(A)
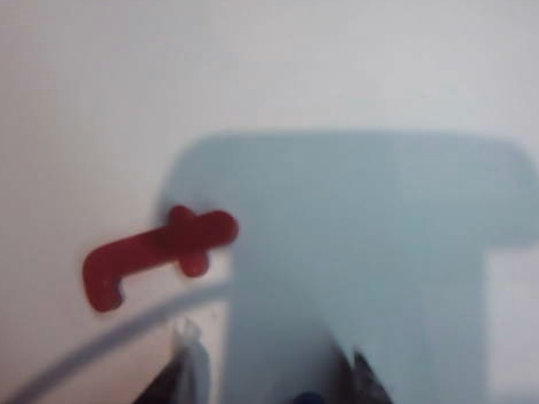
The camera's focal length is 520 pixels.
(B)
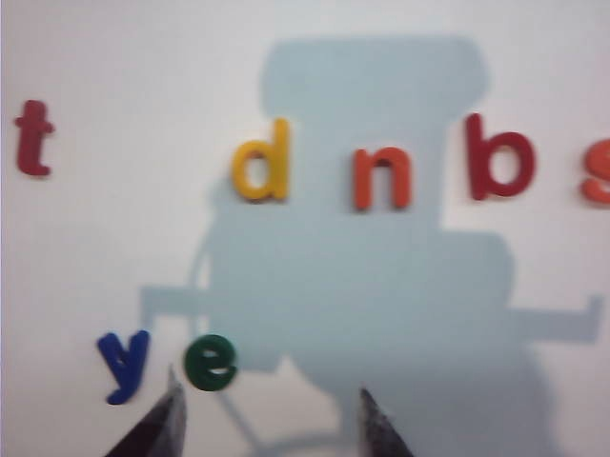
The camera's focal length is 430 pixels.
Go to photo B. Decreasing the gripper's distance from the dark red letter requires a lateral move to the right.
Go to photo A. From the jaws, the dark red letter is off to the left as seen in the photo.
